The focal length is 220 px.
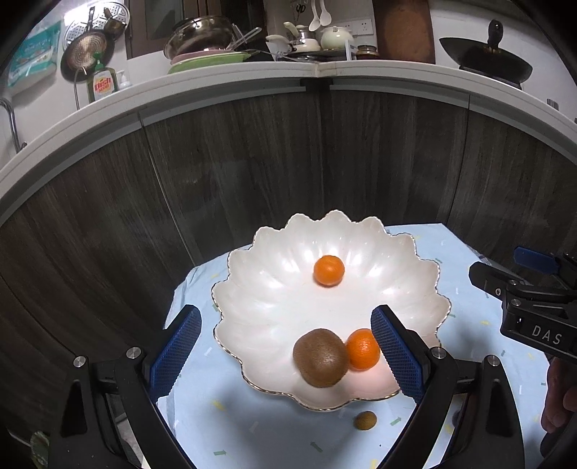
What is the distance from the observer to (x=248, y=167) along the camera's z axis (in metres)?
0.455

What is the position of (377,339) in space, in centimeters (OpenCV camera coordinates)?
(4.7, 4.8, 10.0)

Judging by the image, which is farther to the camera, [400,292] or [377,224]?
[377,224]

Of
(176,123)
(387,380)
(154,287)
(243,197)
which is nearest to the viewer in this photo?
(387,380)

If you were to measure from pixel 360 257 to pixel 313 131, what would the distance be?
39.1 cm

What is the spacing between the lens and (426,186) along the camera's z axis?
16.44 inches

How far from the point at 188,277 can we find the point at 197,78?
34.7 centimetres

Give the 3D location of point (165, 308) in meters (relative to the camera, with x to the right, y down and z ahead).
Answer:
(-0.276, 0.145, 0.440)

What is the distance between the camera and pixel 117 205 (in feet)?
0.952

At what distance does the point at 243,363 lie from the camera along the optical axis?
0.620 feet

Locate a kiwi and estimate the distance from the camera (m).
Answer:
[320, 357], 0.185 m

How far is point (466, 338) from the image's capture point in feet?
0.691

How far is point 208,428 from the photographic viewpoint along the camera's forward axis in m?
0.172

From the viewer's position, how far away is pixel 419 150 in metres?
0.387

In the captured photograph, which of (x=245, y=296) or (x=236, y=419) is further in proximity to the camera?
(x=245, y=296)

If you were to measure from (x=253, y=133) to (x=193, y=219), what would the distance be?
220mm

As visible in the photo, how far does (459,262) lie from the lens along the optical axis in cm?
31.2

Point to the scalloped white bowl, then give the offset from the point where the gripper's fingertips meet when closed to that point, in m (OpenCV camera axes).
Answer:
(252, 289), offset (-0.045, 0.025, 0.167)

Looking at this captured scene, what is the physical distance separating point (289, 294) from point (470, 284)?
1.009 feet
